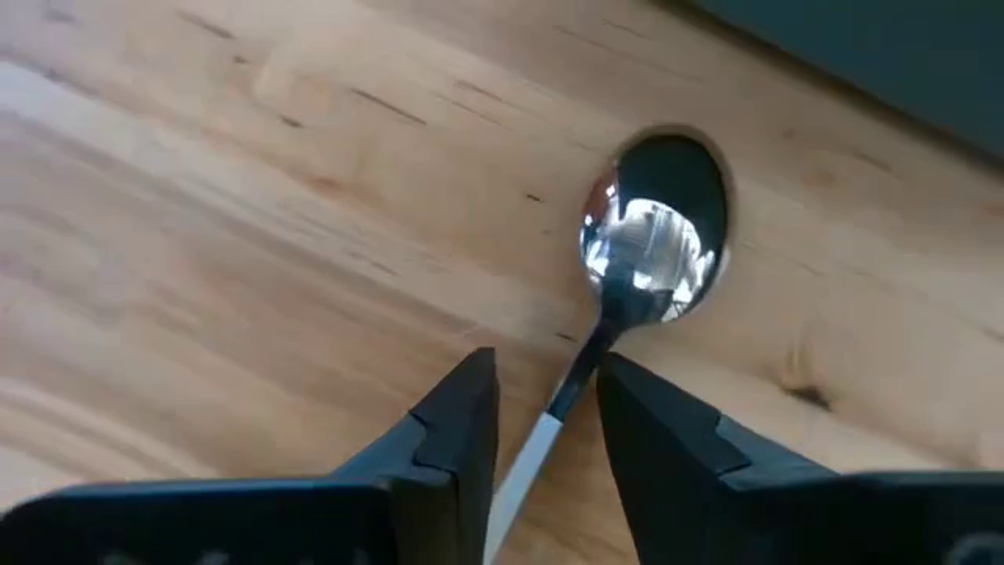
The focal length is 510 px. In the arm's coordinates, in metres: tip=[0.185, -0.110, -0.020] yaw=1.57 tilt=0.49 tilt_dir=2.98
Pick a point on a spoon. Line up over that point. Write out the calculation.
Spoon: pixel (636, 273)
Going straight down, the gripper lands at: (560, 368)
Offset right in the picture ≈ 0.012 m
Offset up in the picture ≈ 0.019 m
Picture right, in the arm's axes = (cos(yaw), sin(yaw)) = (cos(1.57), sin(1.57)) = (0.001, 1.000)
Picture up, in the arm's axes = (-sin(yaw), cos(yaw)) = (-1.000, 0.001)
Move = offset right · picture right + offset up · picture up = 0.012 · (0.001, 1.000) + 0.019 · (-1.000, 0.001) = (-0.019, 0.012) m
New position = tip + move = (0.185, -0.110) + (-0.019, 0.012) = (0.166, -0.098) m
Length of the move = √((-0.019)² + 0.012²) = 0.022 m
Lined up before moving (within 0.02 m)? 0.022 ≥ 0.02, so no
